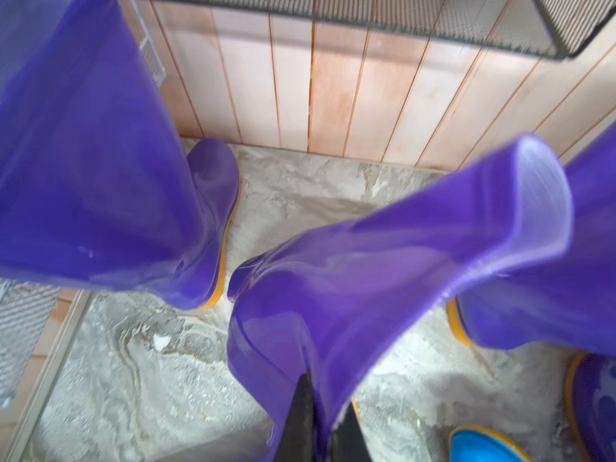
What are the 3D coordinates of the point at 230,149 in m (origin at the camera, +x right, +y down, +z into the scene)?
(-0.117, -0.115, 0.402)

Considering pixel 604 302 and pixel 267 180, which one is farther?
pixel 267 180

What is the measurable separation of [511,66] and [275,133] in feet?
1.100

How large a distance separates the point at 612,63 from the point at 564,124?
82 millimetres

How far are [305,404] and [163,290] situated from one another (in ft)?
0.706

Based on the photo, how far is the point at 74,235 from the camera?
0.142m

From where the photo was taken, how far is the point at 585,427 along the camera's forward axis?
0.277m

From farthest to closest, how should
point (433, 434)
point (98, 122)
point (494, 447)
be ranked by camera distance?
point (433, 434) → point (494, 447) → point (98, 122)

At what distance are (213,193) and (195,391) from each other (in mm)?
219

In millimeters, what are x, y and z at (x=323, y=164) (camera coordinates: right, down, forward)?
(27, -103, 435)

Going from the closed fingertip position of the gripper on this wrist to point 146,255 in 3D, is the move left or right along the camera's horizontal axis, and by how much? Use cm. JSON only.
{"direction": "left", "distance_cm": 12.4}

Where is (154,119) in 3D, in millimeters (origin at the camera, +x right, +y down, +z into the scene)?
(-112, -77, 197)

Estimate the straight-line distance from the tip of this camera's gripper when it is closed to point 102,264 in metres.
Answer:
0.147

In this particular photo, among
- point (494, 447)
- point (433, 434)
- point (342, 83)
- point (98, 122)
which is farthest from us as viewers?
point (342, 83)

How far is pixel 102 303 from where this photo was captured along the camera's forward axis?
0.341 metres

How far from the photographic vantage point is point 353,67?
1.095 feet

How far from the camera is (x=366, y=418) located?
0.963ft

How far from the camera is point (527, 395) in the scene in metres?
0.304

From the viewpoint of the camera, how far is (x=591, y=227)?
17.3 cm

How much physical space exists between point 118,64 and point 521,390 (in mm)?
497

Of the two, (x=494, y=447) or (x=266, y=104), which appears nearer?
(x=494, y=447)

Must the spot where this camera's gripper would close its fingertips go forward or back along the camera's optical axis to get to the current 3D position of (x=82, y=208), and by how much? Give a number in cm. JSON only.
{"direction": "forward", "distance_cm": 5.2}

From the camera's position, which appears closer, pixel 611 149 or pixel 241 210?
pixel 611 149

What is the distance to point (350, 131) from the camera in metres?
0.417

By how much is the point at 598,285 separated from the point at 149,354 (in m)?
0.430

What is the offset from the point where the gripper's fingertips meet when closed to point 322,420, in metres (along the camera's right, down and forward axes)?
(-0.001, -0.003, -0.023)

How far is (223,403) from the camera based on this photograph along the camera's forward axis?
0.298 meters
